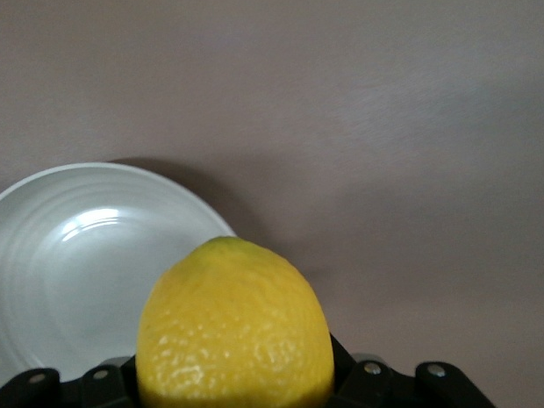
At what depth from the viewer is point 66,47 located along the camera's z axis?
212 millimetres

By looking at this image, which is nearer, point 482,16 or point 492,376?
point 482,16

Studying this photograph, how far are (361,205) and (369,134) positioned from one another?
46 mm

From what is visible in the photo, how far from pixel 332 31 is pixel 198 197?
0.131 meters

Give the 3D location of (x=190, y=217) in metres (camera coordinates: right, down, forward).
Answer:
(-0.050, 0.008, 0.211)

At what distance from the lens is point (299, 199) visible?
0.221 metres

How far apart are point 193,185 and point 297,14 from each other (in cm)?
12.5

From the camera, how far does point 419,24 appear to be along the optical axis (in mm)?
207

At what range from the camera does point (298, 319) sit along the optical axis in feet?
0.341

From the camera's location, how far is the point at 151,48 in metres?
0.211

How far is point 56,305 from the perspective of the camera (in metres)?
0.228

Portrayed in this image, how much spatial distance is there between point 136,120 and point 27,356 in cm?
17.7

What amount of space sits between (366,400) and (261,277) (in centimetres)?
4.4

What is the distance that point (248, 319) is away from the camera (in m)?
0.096

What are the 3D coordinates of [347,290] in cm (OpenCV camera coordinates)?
(5.1, 5.8, 22.8)

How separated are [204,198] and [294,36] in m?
0.117

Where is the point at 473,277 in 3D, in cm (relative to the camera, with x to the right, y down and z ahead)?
(13.4, 4.9, 22.5)

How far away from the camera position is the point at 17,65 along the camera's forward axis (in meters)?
0.214

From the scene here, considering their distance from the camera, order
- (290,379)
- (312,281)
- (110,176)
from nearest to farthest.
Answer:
(290,379) < (110,176) < (312,281)

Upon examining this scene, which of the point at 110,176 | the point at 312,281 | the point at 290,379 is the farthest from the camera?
the point at 312,281

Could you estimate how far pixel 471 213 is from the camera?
22.0cm

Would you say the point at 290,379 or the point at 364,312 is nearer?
the point at 290,379

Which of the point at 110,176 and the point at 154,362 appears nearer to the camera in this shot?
the point at 154,362
